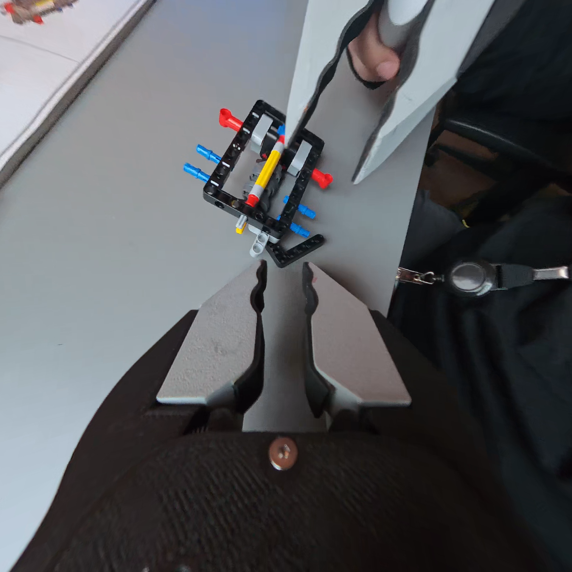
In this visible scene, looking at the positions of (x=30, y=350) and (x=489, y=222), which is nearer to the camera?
(x=30, y=350)

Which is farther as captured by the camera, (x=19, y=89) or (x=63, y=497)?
(x=19, y=89)

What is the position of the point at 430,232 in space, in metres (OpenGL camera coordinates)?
(0.197, 0.073, -0.327)

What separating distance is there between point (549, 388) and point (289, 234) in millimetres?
190

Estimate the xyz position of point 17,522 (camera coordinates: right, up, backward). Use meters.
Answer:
(-0.127, -0.111, -0.113)

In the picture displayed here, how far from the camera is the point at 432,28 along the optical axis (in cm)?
11.2

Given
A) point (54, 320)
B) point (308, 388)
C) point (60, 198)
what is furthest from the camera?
point (60, 198)

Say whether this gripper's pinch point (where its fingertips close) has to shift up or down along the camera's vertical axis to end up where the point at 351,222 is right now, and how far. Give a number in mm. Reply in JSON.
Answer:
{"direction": "up", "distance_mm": 35}

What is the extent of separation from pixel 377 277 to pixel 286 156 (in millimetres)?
112

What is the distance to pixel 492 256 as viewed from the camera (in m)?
0.203

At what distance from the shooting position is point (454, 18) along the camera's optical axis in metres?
0.110

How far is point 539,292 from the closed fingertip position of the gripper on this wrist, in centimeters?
17.8

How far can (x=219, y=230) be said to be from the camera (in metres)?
0.173

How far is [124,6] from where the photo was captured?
8.62 inches

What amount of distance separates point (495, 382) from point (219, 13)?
40.9 centimetres

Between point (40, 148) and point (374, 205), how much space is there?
25.2 centimetres

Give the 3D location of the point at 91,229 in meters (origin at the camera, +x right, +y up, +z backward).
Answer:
(-0.129, 0.037, -0.159)

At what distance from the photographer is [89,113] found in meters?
0.185

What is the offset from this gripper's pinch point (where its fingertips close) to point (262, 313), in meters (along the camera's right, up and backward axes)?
(-0.015, -0.033, -0.008)

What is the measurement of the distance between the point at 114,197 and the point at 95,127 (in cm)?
6.5

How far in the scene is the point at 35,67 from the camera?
183mm

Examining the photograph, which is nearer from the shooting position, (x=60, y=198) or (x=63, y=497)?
(x=63, y=497)

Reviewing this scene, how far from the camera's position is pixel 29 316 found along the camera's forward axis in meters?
0.139

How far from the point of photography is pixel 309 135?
0.569 feet

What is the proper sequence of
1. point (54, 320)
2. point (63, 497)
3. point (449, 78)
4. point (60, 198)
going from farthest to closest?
point (60, 198) → point (54, 320) → point (449, 78) → point (63, 497)

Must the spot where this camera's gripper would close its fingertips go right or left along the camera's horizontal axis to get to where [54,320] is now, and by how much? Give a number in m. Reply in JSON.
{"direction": "left", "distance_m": 0.135}

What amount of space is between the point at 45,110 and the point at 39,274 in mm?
125
